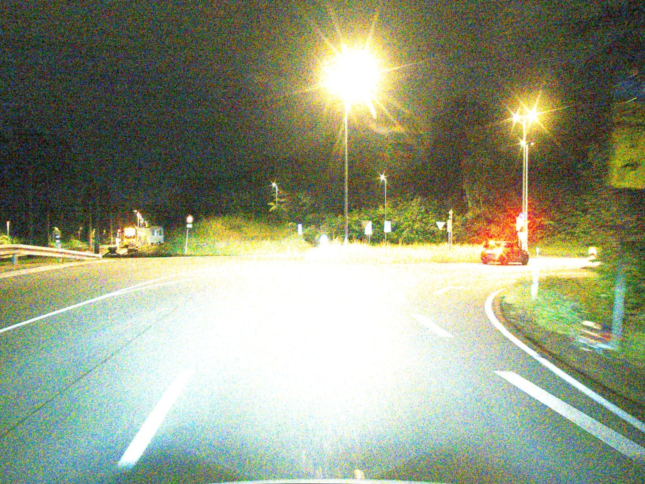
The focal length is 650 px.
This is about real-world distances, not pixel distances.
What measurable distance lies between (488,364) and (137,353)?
446 cm

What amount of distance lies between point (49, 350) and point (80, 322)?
2.63m

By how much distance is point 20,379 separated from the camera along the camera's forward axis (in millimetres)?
6690

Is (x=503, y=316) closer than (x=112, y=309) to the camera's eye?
No

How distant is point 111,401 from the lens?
5.93 metres

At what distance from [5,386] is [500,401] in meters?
4.91

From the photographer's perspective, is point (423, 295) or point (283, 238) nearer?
point (423, 295)

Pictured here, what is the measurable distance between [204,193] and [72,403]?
62.6 metres

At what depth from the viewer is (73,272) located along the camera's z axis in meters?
22.2

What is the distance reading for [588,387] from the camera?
23.1 ft

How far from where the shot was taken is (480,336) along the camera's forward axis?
35.1 ft

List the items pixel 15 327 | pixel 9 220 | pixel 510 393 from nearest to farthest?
1. pixel 510 393
2. pixel 15 327
3. pixel 9 220

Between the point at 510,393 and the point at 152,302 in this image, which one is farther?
the point at 152,302

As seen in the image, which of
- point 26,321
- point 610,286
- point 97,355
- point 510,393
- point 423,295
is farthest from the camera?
point 423,295

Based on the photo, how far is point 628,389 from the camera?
23.7 ft

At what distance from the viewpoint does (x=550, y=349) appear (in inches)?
407

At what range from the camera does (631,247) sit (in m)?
11.9

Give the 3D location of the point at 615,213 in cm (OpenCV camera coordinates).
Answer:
(537, -49, 1209)

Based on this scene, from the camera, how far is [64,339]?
912 cm

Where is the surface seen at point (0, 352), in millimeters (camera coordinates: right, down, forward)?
(-4103, 1340, 8175)

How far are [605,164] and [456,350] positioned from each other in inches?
135

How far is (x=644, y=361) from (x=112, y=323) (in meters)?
7.99

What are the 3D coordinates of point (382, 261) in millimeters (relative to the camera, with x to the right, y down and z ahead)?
(3672, 1121, 39744)
